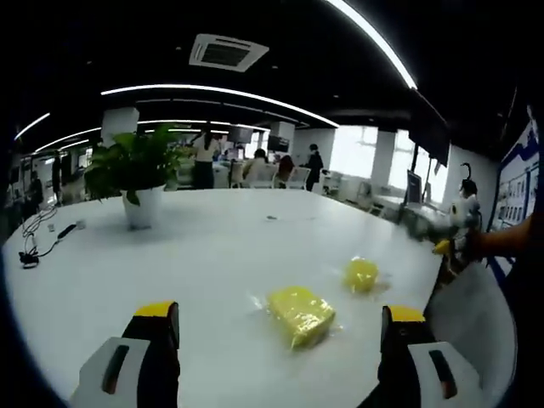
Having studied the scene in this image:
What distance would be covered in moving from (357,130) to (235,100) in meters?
3.89

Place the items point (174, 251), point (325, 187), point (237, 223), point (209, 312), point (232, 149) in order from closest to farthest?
point (209, 312) → point (174, 251) → point (237, 223) → point (232, 149) → point (325, 187)

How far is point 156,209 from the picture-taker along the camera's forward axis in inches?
18.53

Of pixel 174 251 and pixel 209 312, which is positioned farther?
pixel 174 251

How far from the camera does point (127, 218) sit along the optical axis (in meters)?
0.42

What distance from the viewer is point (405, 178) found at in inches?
150.78

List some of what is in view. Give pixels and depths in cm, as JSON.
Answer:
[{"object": "round block", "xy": [361, 274], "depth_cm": 33.1}, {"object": "potted plant", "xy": [138, 175], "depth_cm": 37.0}, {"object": "rectangular block", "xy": [300, 316], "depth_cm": 21.6}, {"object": "big white table", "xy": [212, 246], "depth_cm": 42.9}]

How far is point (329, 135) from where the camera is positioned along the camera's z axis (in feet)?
18.08

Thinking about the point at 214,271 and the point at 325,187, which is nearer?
the point at 214,271

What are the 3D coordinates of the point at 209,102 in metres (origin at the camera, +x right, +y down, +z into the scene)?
(-2.090, -3.484, 4.123)

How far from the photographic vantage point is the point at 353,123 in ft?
15.84

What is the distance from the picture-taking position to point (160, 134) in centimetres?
37.8

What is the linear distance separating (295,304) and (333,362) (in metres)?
0.10

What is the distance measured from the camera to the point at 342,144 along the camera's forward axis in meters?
5.33

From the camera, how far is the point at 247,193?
1.06m

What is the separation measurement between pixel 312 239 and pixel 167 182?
1.657 ft

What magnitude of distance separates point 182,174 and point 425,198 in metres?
3.62

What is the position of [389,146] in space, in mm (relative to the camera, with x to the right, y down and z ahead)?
(3086, -2115, 4099)
